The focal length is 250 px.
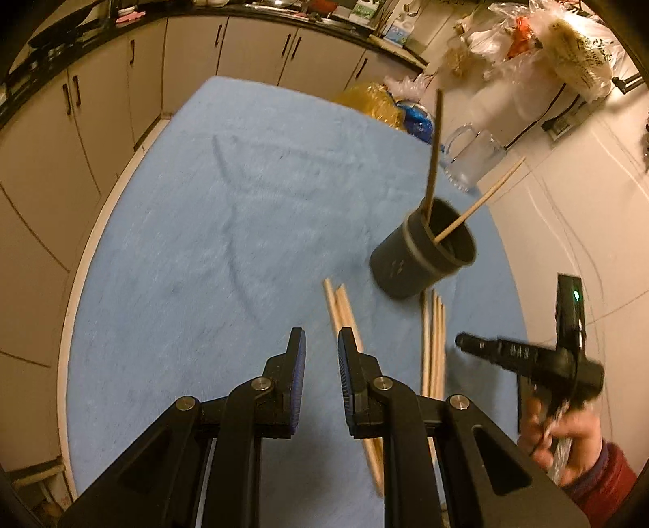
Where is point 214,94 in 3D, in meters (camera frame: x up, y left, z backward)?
(0.316, 0.193, -0.335)

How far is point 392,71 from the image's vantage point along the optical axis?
995mm

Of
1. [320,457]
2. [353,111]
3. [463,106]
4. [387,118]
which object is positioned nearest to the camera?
[320,457]

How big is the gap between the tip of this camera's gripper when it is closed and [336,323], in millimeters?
113

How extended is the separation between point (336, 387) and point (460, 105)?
3.607 ft

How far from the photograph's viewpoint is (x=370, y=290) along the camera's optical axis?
0.906 feet

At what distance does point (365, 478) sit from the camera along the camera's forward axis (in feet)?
0.586

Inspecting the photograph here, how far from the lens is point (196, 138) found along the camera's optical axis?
0.278 meters

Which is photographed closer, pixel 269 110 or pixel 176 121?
pixel 176 121

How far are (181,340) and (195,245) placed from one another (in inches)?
3.67

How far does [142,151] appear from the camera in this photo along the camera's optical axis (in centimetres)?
102.4

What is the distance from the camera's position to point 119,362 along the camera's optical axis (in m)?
0.148

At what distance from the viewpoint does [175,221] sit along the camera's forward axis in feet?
0.730

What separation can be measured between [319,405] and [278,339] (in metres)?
0.071

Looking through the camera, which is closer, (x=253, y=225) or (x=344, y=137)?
(x=253, y=225)

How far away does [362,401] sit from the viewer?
0.073m

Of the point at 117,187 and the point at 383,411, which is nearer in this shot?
the point at 383,411

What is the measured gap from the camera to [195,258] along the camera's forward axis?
0.216 metres

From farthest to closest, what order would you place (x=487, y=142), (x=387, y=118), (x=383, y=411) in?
1. (x=387, y=118)
2. (x=487, y=142)
3. (x=383, y=411)

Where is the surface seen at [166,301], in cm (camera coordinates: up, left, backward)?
(-2.7, 13.7, -18.9)

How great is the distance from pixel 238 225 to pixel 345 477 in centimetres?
27.5

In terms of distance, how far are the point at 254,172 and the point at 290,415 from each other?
28.7 cm

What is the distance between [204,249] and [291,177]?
0.149 meters

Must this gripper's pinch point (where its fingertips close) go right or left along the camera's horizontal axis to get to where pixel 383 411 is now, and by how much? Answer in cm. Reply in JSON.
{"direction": "right", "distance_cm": 2.0}

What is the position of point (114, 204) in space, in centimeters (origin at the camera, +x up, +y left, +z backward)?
(31.8, 99.1, -85.6)

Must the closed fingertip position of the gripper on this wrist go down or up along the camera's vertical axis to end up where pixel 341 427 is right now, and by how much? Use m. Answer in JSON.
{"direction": "down", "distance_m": 0.110}

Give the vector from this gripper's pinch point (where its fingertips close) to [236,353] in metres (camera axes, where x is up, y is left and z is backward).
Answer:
(-0.035, 0.073, -0.065)
